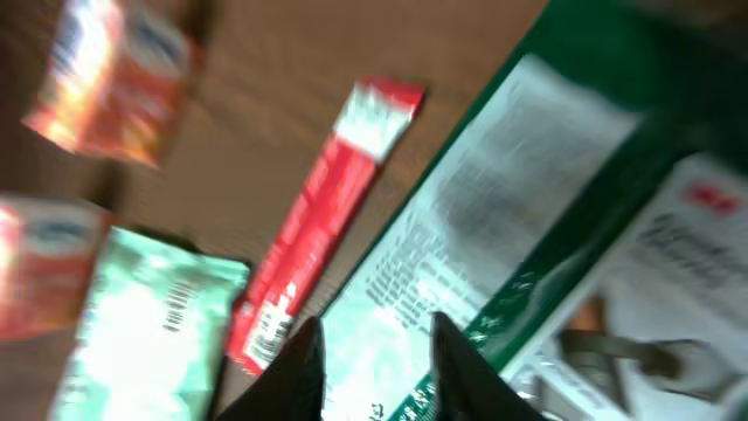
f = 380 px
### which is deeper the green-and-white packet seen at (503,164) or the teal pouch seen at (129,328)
That's the teal pouch.

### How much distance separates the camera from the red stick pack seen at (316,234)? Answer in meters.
That's 0.175 m.

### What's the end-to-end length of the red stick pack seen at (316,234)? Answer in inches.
6.3 in end to end.

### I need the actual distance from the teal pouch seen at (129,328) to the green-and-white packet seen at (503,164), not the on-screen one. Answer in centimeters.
Best guess: 19.8 cm.

